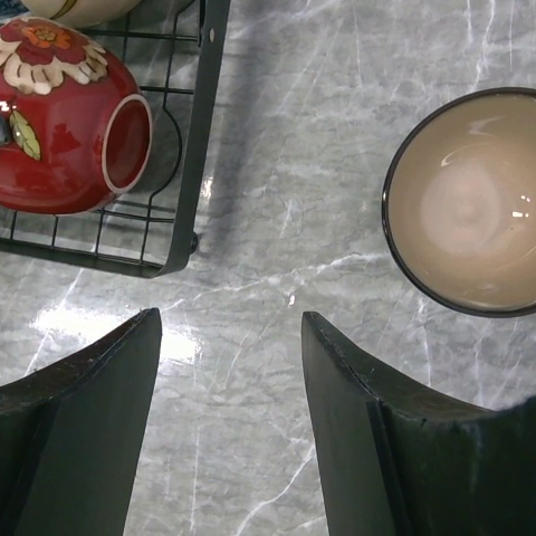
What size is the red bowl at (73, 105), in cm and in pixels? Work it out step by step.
Real size ~ 10.5 cm
Edges: (58, 25), (58, 213)
Size in the image = 213 - 25 = 188 px
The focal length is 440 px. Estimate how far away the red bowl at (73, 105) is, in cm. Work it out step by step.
Depth = focal length * real size / size in the image = 440 * 10.5 / 188 = 24.6 cm
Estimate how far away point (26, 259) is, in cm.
36.2
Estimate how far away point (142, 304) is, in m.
0.346
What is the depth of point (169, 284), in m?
0.341
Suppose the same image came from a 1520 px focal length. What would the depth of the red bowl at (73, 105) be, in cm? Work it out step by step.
Depth = focal length * real size / size in the image = 1520 * 10.5 / 188 = 84.9 cm
